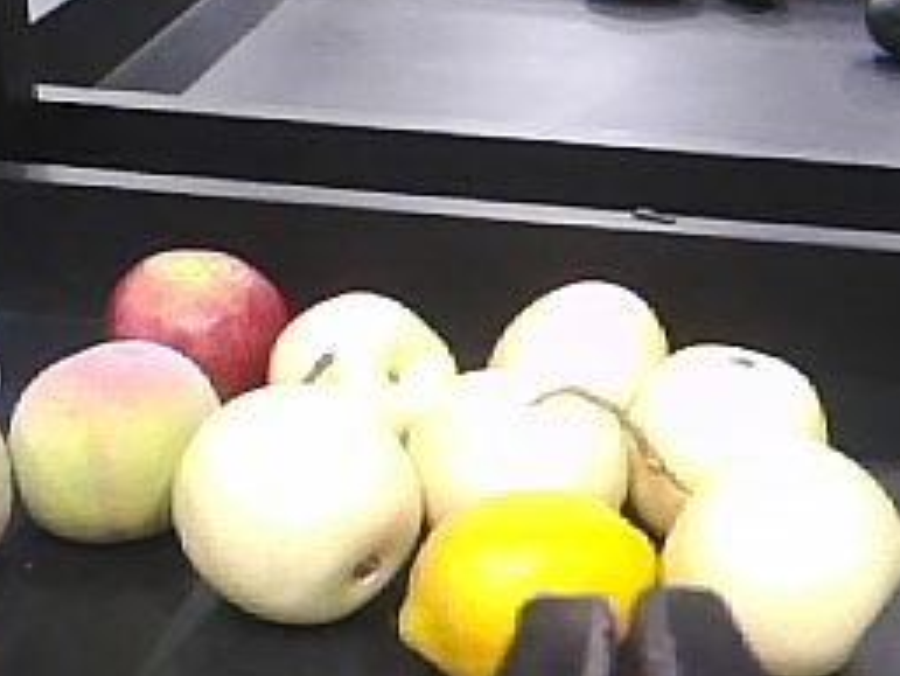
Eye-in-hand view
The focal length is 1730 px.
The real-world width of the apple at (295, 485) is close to 8.1 centimetres.
